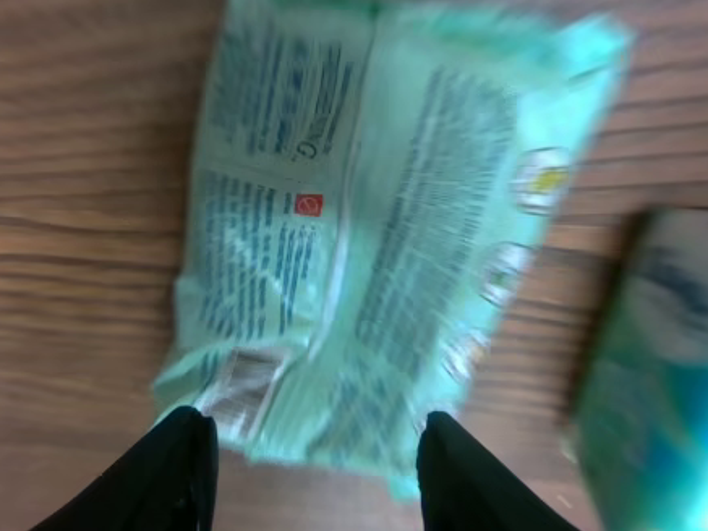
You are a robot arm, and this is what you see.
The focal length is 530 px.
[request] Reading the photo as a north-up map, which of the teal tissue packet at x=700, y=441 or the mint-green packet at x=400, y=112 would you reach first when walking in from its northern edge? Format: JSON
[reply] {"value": "the mint-green packet"}
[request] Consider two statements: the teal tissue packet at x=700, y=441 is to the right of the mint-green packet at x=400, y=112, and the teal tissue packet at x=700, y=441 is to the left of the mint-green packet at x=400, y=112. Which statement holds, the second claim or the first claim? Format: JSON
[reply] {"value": "the first claim"}
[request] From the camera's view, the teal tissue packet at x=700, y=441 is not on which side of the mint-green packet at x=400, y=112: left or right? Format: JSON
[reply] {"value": "left"}
